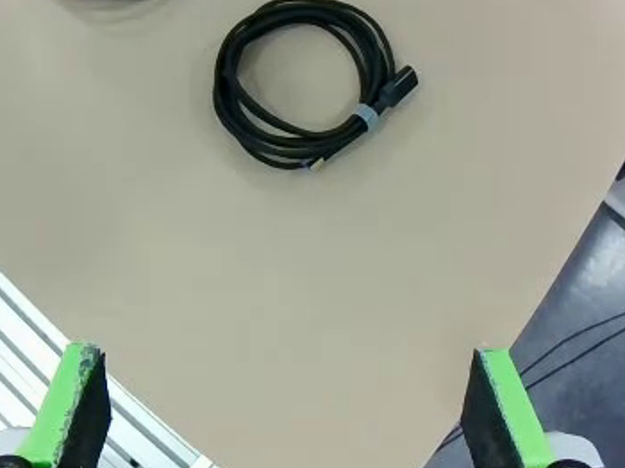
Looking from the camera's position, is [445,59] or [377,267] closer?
[377,267]

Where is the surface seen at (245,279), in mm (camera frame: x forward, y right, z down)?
(446, -46, 32)

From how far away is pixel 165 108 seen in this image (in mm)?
469

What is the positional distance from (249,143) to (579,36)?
0.292 metres

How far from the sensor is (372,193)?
0.461 metres

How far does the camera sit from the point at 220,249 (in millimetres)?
450

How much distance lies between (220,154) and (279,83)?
0.071 meters

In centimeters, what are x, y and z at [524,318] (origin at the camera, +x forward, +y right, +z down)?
(44.6, 15.2, 6.2)

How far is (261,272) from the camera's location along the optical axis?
0.448m

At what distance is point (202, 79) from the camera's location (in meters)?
0.474

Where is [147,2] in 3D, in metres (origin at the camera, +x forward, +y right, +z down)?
(0.487, -0.133, -0.186)

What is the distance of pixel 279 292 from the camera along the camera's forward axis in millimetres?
445

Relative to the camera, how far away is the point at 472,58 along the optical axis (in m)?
0.486

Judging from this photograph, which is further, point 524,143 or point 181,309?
point 524,143

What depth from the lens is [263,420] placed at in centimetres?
42.8

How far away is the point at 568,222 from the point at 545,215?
0.020 metres

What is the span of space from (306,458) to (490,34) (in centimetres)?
35.1

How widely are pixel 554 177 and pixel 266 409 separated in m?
0.271

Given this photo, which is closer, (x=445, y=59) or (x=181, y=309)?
(x=181, y=309)

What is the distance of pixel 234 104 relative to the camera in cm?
46.0

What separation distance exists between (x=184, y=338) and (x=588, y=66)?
382 millimetres
